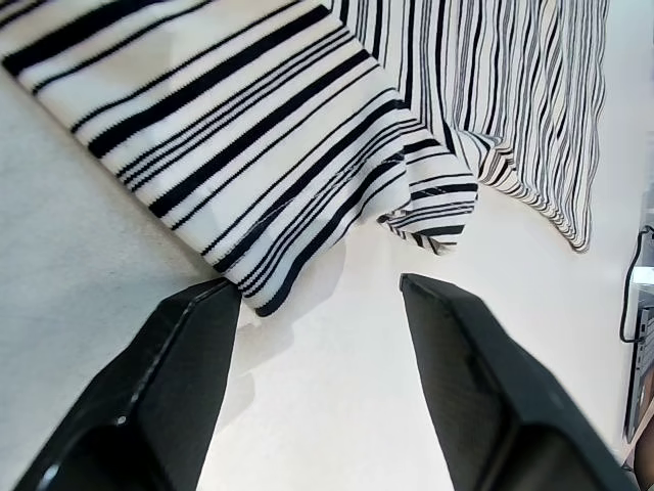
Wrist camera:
distance from the sleeve at <277, 153> to the spot at pixel <250, 73> is roughly one inch
distance from the spot at pixel <247, 151> to the spot at pixel <53, 278> is roughly two inches
distance from the spot at pixel <484, 188> to the spot at pixel <356, 227> is roughly four inches
Seen from the camera, the spot at pixel <316, 73> lies at a depth of four inches.
The camera depth at the sleeve at <277, 153> is four inches.
Along the camera's viewing axis, the spot at pixel <53, 278> is three inches out.
Along the camera's viewing axis, the spot at pixel <250, 73> is four inches out.
The spot at pixel <179, 31> sits three inches from the camera.
